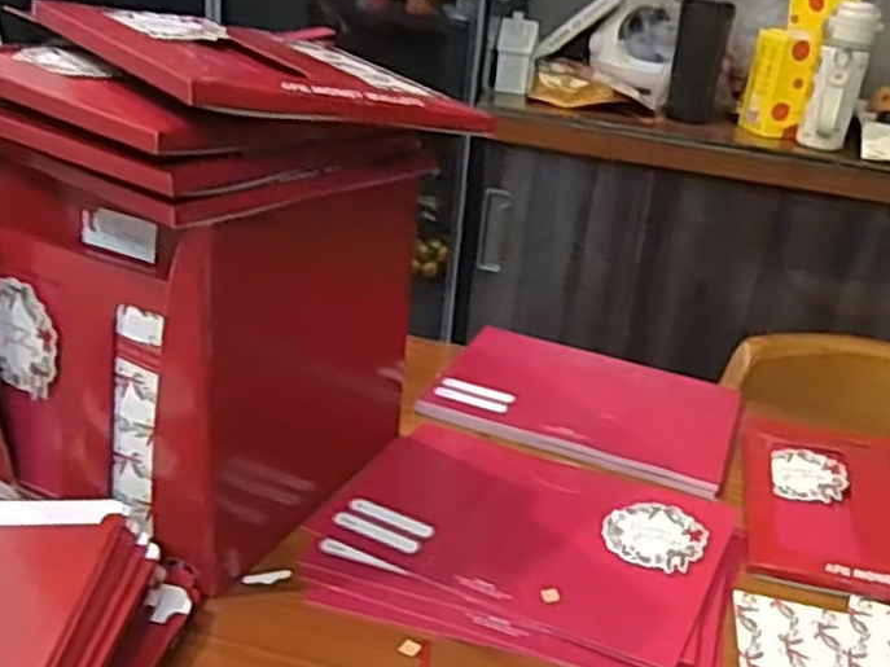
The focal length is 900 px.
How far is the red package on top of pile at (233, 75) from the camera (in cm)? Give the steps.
Edges: (42, 26), (493, 121)
Actual size ~ 26.9 cm
Size in the image = sqrt((493 - 42)**2 + (121 - 26)**2) = 461 px
Distance = focal length * actual size / size in the image = 900 * 26.9 / 461 = 52.5 cm
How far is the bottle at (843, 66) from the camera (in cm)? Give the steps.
Edges: (861, 0), (815, 150)
Actual size ~ 23.7 cm
Size in the image = sqrt((861 - 815)**2 + (150 - 0)**2) = 157 px
Distance = focal length * actual size / size in the image = 900 * 23.7 / 157 = 135.9 cm
